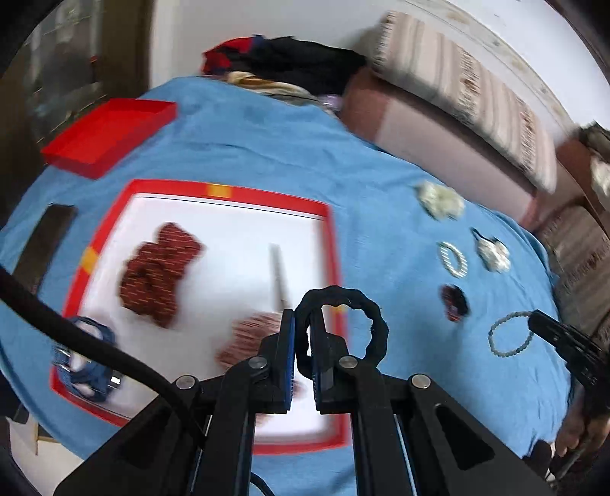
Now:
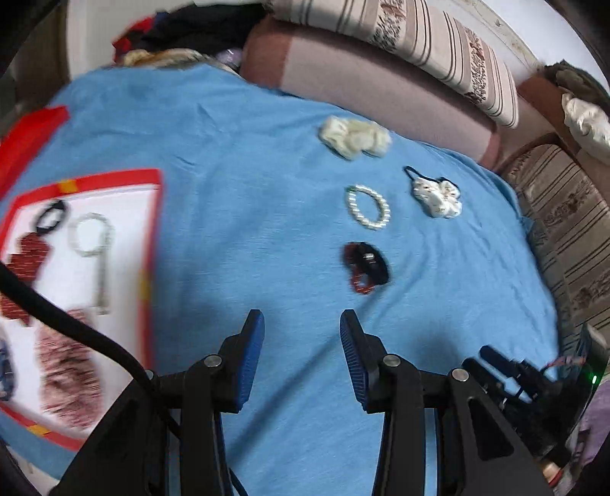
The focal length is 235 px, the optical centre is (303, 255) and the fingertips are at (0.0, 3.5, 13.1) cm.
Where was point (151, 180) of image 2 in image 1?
[318, 212]
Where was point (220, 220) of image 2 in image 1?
[369, 257]
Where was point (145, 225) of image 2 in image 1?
[318, 251]
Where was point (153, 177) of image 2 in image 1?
[317, 209]
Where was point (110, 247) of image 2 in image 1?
[282, 262]
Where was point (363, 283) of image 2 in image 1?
[454, 314]
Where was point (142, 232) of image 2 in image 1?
[315, 256]
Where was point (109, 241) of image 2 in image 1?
[280, 256]
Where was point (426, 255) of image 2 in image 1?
[486, 299]
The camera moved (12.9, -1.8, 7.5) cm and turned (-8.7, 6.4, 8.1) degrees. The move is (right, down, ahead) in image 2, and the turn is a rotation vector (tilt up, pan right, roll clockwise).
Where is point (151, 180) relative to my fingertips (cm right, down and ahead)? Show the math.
Same point in image 1: (318, 212)
Lens distortion: too large to triangulate
Depth by eye ≈ 20.2 cm
Right of the camera ≈ -16.2 cm
Down from the camera ≈ -8.0 cm
From the fingertips = (right, down, depth) - fingertips = (-16.2, -8.0, 20.2) - (0.0, 3.5, 13.1) = (-16.2, -11.5, 7.1) cm
Is that point where the fingertips would close? no
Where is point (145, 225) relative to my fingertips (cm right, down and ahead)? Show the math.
Same point in image 1: (318, 251)
Lens distortion: too large to triangulate
Depth by eye ≈ 18.7 cm
Right of the camera ≈ -15.1 cm
Down from the camera ≈ -2.9 cm
From the fingertips = (right, down, depth) - fingertips = (-15.1, -2.9, 18.7) - (0.0, 3.5, 13.1) = (-15.1, -6.4, 5.6) cm
Is that point where the fingertips would close? no
